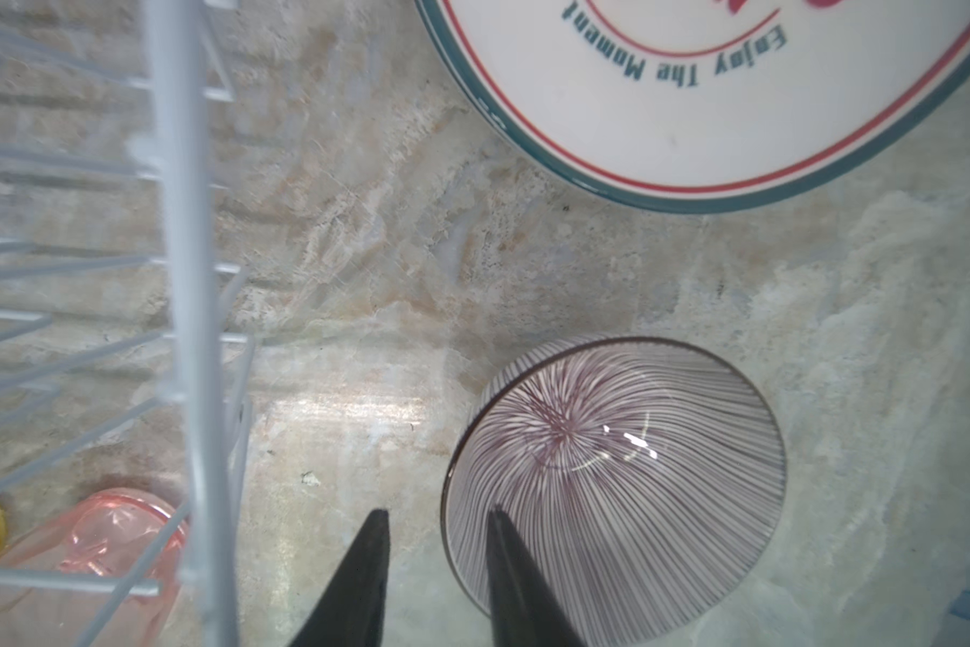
* **tool tip to the purplish bowl located at [619, 476]:** 9.7 centimetres
